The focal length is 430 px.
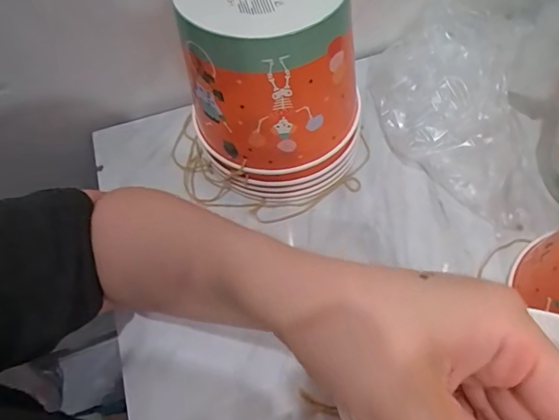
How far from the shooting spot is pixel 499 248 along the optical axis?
38.1 centimetres

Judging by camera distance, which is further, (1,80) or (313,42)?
(1,80)

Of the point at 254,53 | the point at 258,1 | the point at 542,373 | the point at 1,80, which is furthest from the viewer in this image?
the point at 1,80

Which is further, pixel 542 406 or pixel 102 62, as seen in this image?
pixel 102 62

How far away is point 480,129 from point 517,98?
0.228 feet

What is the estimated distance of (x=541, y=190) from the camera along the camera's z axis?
401 mm

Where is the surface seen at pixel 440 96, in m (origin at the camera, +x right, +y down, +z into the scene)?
(0.170, -0.120, 0.431)

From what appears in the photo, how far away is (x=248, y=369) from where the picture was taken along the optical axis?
1.152 ft

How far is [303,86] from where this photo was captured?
12.35 inches

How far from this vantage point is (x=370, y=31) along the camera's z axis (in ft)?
1.596

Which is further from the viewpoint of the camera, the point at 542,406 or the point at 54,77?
the point at 54,77

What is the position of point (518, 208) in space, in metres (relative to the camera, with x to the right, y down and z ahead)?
(0.223, -0.002, 0.382)

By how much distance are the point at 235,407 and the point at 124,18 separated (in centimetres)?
36.5

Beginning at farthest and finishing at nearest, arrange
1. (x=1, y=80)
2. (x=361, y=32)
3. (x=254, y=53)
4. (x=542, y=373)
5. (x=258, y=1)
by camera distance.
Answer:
1. (x=361, y=32)
2. (x=1, y=80)
3. (x=258, y=1)
4. (x=254, y=53)
5. (x=542, y=373)

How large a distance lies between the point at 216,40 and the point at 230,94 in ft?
0.145

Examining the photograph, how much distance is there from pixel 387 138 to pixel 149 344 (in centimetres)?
29.4

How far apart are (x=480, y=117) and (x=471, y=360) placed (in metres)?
0.324

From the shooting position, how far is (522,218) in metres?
0.384

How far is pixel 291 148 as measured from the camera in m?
0.364

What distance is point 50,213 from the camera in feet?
1.010

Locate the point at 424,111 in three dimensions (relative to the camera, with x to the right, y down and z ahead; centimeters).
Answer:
(15.3, -10.4, 43.6)

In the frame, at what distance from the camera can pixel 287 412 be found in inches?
13.26

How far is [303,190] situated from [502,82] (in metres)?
0.239
